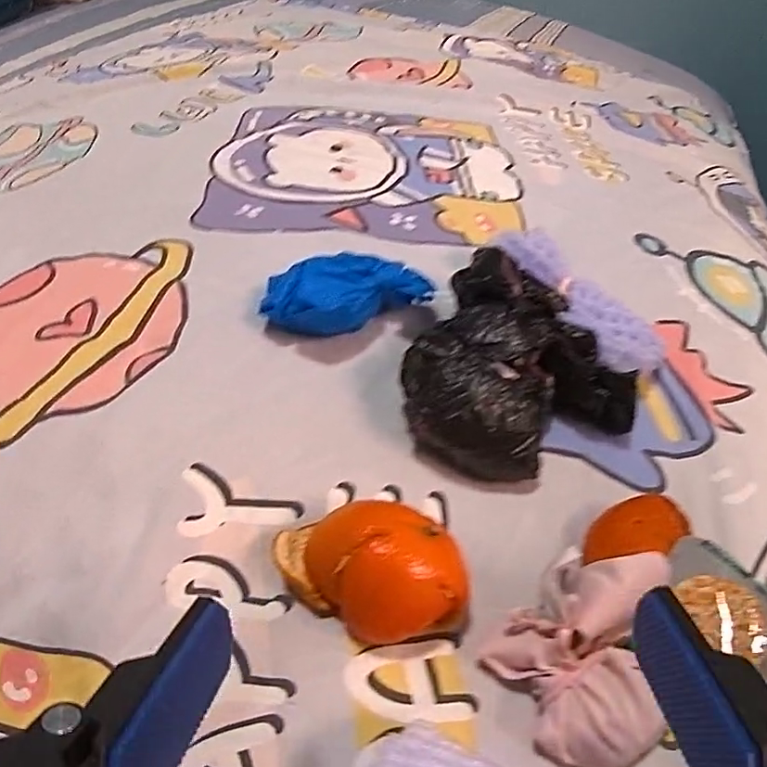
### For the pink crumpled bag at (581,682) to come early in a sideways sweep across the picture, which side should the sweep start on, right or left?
Right.

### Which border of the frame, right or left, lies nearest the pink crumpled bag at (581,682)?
Right.

